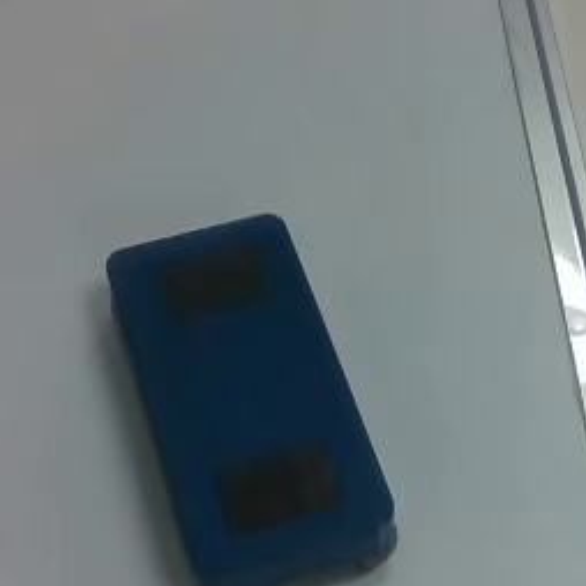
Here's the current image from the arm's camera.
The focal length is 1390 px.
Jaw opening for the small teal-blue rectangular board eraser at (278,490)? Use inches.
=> Approx. 2.1 in
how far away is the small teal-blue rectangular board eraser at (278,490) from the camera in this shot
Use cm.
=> Approx. 34.8 cm
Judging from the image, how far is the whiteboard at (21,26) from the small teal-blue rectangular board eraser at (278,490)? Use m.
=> Approx. 0.222 m
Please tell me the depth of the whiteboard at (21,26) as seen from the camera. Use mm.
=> Approx. 481 mm
